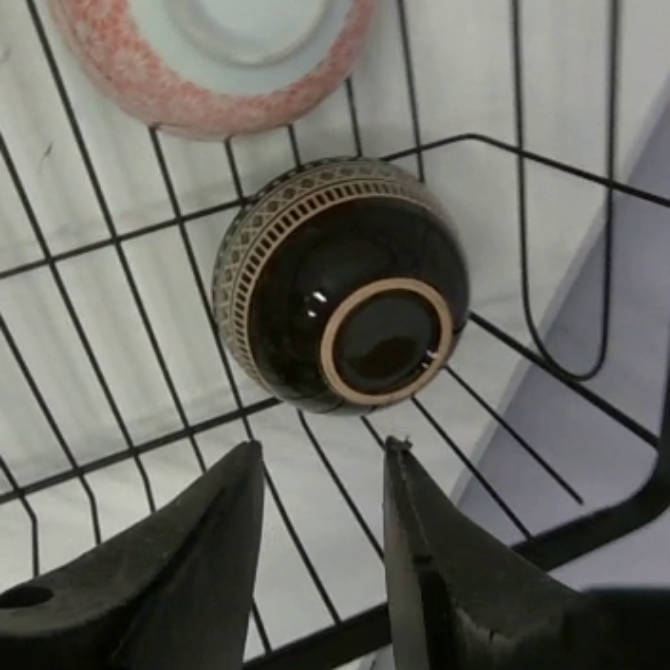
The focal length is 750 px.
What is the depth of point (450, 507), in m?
0.11
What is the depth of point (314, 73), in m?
0.24
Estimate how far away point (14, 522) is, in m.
0.36
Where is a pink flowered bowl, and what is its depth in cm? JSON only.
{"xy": [215, 23], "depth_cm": 21.6}
